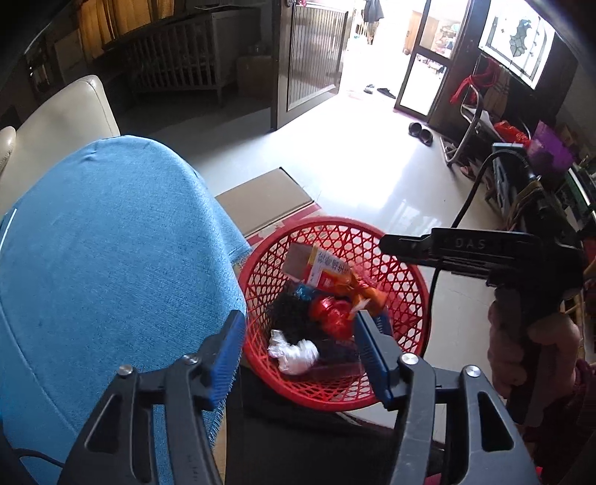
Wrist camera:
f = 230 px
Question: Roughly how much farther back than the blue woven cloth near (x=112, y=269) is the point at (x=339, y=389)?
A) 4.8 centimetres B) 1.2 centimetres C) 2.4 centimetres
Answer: A

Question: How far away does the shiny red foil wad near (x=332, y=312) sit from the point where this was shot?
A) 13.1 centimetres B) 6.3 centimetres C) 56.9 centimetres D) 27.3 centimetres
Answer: D

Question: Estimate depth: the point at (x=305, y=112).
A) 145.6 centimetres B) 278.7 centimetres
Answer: A

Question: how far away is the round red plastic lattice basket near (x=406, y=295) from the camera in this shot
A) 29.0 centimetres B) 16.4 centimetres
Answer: A

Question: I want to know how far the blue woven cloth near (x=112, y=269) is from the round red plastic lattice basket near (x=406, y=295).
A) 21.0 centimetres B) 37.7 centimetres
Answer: B

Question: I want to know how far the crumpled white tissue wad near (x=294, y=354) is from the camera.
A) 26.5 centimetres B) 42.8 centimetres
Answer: A

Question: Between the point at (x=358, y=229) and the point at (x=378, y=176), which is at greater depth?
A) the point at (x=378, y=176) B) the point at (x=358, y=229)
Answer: A

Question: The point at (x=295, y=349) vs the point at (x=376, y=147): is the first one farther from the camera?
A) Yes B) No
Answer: B

